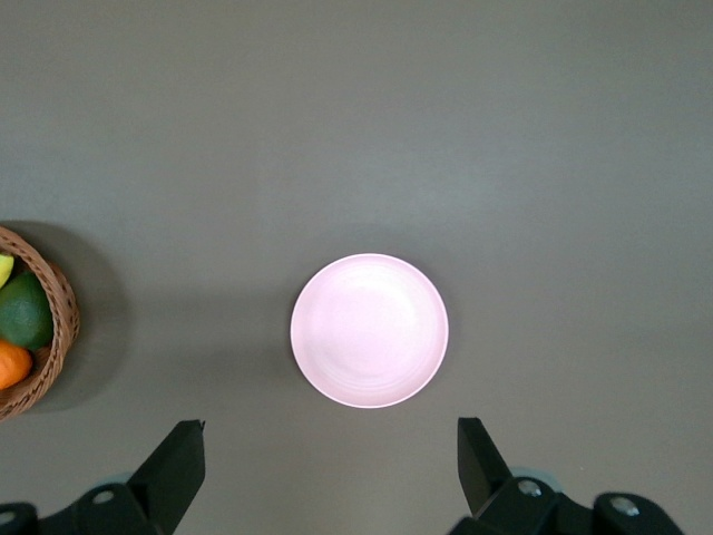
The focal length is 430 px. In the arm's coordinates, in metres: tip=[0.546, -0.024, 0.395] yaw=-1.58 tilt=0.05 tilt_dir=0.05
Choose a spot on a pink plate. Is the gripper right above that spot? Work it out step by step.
Pink plate: pixel (370, 318)
Spot straight below the gripper: (349, 295)
Offset right in the picture ≈ 0.026 m
Offset up in the picture ≈ -0.029 m
Picture right, in the arm's axes = (cos(yaw), sin(yaw)) = (cos(-1.58), sin(-1.58)) = (-0.009, -1.000)
Picture up, in the arm's axes = (-sin(yaw), cos(yaw)) = (1.000, -0.009)
Move = offset right * picture right + offset up * picture up = 0.026 * (-0.009, -1.000) + (-0.029) * (1.000, -0.009) = (-0.029, -0.026) m
New position = tip + move = (0.546, -0.024) + (-0.029, -0.026) = (0.517, -0.050) m
Distance to move = sqrt((-0.029)^2 + (-0.026)^2) = 0.039 m
Lined up (within 0.02 m)? 0.039 >= 0.02, so no
